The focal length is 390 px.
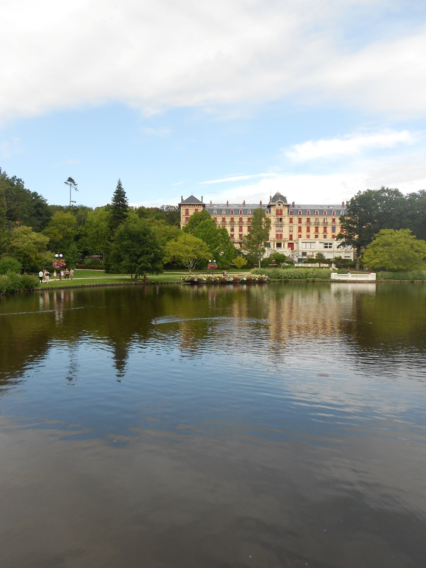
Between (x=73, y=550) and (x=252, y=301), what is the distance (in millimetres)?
31630

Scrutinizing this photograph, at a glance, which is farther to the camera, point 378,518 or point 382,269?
point 382,269

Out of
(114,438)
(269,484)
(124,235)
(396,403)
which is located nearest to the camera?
(269,484)

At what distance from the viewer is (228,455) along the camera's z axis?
784cm

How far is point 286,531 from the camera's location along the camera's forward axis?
579cm

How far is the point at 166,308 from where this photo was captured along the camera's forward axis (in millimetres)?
30641

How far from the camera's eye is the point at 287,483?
273 inches

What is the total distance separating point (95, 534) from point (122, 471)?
1.56 m

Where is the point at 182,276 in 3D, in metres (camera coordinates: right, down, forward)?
(-5.12, -1.24, 66.50)

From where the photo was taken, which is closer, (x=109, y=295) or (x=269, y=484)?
(x=269, y=484)

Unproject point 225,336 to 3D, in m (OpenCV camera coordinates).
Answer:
(0.65, 2.63, 19.77)

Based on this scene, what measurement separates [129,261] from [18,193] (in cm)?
3021

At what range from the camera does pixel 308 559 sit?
527 cm

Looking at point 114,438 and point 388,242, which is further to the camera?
point 388,242

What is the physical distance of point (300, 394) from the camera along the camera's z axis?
36.9ft

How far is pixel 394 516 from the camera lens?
6.12 m

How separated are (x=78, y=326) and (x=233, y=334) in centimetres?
932

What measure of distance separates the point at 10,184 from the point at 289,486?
8267 cm

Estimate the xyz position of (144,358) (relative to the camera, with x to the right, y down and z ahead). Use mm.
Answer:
(-2680, 2907, 15352)

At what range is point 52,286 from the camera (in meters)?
50.1

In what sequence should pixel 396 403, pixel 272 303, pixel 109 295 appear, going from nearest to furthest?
pixel 396 403 < pixel 272 303 < pixel 109 295

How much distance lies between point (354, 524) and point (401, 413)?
4.68 metres

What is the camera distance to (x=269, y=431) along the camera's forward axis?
8.93m
